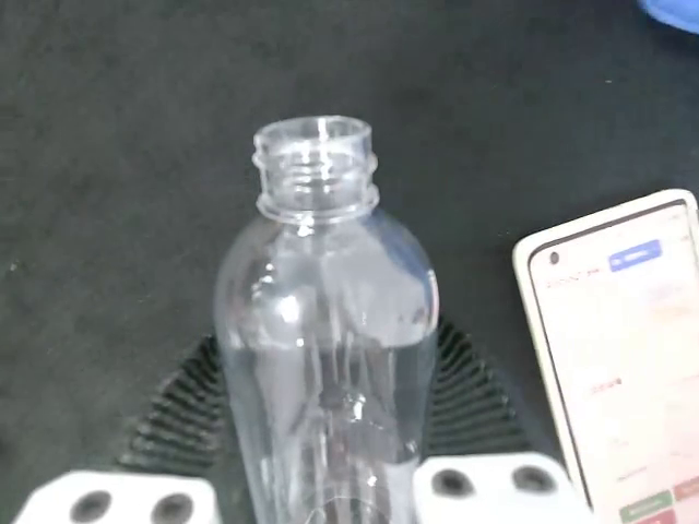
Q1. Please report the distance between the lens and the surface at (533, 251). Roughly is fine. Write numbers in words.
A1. Nineteen centimetres

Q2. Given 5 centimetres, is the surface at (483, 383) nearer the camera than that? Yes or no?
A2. No

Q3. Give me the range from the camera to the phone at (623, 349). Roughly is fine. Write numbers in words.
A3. Twenty centimetres

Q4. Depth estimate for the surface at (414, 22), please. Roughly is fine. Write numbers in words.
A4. Eighteen centimetres

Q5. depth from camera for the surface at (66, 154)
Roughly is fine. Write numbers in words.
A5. Seventeen centimetres

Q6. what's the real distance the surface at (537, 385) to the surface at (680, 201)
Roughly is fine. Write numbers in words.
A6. Nine centimetres

